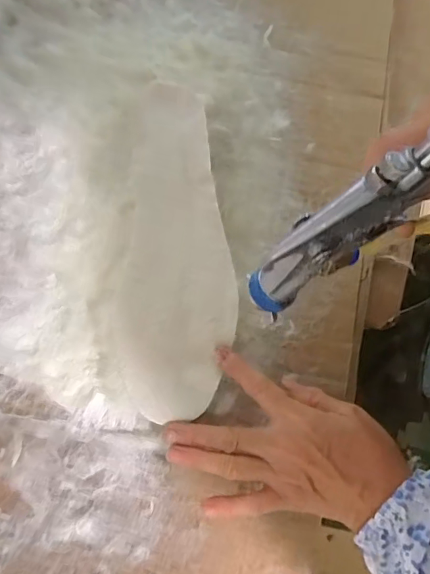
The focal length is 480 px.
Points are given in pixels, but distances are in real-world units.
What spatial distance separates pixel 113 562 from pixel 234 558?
0.316ft

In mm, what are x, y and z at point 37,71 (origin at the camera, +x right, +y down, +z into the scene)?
(-157, -192, 422)

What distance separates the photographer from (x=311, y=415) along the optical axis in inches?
13.13

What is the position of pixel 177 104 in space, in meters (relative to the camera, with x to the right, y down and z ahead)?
(-0.032, -0.155, 0.405)

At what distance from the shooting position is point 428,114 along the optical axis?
0.226 meters

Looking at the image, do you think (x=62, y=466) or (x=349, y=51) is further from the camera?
(x=349, y=51)

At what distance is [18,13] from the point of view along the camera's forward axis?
426 millimetres

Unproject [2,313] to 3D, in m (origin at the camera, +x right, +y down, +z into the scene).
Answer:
(-0.169, 0.021, 0.378)

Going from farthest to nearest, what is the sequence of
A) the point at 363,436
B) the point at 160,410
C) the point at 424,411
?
the point at 424,411, the point at 160,410, the point at 363,436

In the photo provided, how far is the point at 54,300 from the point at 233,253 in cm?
15.2

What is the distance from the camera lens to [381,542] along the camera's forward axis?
296 millimetres

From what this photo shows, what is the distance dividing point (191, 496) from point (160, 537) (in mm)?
39

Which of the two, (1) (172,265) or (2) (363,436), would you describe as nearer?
(2) (363,436)

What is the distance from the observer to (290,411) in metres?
0.335

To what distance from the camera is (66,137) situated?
0.411 m

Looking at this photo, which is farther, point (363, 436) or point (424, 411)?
point (424, 411)

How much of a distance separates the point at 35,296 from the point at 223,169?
0.189m

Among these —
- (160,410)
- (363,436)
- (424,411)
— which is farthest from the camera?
(424,411)

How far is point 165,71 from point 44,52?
0.111m

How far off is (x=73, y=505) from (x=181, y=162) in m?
0.293

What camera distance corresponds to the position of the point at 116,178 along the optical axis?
400mm

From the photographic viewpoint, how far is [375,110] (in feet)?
1.430

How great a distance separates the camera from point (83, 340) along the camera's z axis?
1.242ft
